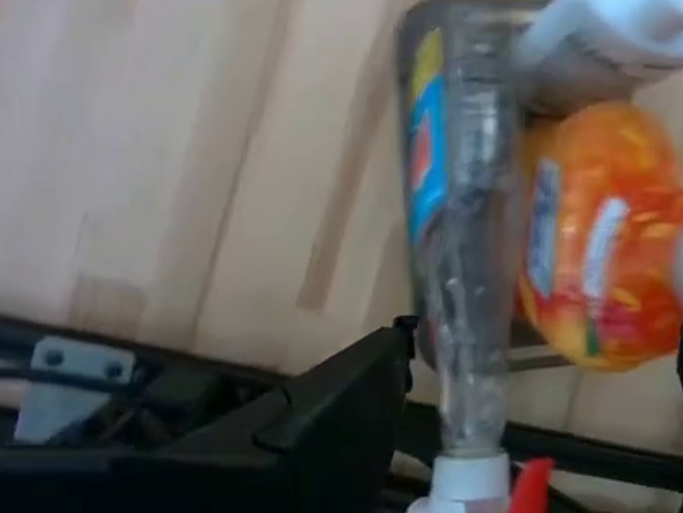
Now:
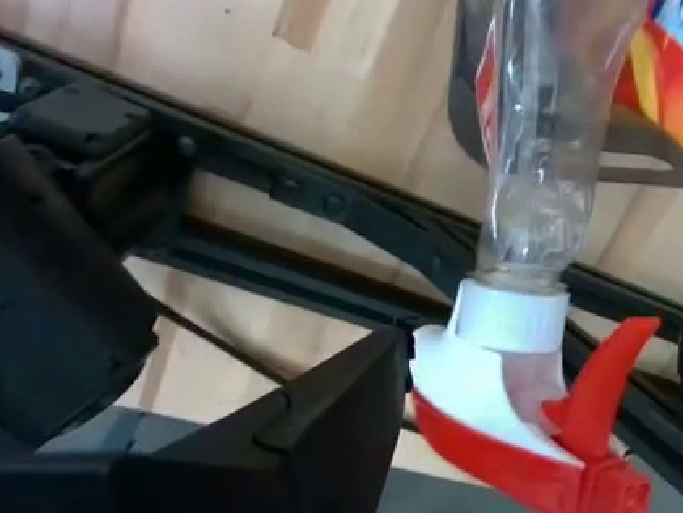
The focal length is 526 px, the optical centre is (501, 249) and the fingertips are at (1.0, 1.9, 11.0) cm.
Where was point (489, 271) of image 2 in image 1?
[452, 447]
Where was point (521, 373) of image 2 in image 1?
out of view
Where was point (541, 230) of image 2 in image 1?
[478, 413]
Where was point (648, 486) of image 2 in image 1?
out of view
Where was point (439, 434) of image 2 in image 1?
out of view
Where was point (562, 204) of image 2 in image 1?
[488, 394]
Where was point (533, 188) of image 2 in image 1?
[468, 388]
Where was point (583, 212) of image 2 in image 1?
[502, 397]
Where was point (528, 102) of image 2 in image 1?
[454, 339]
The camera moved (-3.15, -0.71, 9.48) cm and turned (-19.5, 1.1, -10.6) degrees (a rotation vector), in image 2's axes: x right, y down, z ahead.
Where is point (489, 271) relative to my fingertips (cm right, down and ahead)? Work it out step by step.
In image 1: (452, 447)
Lens distortion: small
Corrected for the turn = (452, 447) rotated by (19.5, -1.1, 10.6) degrees = (428, 248)
Shift in x = 428 - 489 = -61 px
Pixels from centre = 428 - 501 = -73 px
Depth = (focal length × move right - pixels from centre × move ahead) / shift = (526 × (-3.15) - (-73) × 9.48) / (-61) = (-1656.9 - (-692.04)) / (-61) = -964.86 / (-61) = 15.8 cm
Right of the camera = (x - centre x) × depth / focal length = (489 - 501) × 15.8 / 526 = -0.4 cm
Down from the camera = (y - centre y) × depth / focal length = (271 - 249) × 15.8 / 526 = 0.7 cm
Offset = (right, down, depth) - fingertips = (-0.4, 0.7, 15.8) - (1.0, 1.9, 11.0) = (-1.4, -1.2, 4.8) cm
Between the fingers? no
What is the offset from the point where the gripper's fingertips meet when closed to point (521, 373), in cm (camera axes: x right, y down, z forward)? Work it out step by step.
In image 1: out of view, so can't triangulate
Depth by eye ≈ 14.3 cm
Right of the camera = (x - centre x) × depth / focal length = (521 - 501) × 14.3 / 526 = 0.5 cm
Down from the camera = (y - centre y) × depth / focal length = (373 - 249) × 14.3 / 526 = 3.4 cm
Offset = (right, down, depth) - fingertips = (0.5, 3.4, 14.3) - (1.0, 1.9, 11.0) = (-0.5, 1.5, 3.3) cm
Between the fingers? no
